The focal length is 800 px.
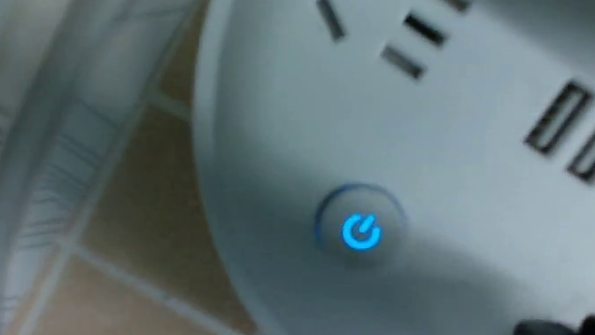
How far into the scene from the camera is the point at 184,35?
0.168 meters

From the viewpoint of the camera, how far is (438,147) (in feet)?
0.457

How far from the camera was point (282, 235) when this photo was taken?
14.6cm

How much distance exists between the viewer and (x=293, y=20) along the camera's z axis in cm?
13.7

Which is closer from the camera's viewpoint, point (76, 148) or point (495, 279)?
point (495, 279)

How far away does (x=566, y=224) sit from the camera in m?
0.141

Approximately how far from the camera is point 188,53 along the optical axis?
169mm

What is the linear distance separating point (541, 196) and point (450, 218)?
1.6 centimetres

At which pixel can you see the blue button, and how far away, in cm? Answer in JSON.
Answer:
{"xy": [360, 230], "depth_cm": 14.2}

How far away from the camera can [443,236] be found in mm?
143

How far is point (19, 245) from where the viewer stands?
0.583ft

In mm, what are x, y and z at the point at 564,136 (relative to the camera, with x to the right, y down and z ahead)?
(45, -5, 138)

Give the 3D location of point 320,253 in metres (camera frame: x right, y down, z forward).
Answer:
(0.004, 0.016, 0.146)

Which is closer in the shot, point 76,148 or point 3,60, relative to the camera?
point 3,60

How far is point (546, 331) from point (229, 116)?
0.066 metres

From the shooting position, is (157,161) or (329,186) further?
(157,161)
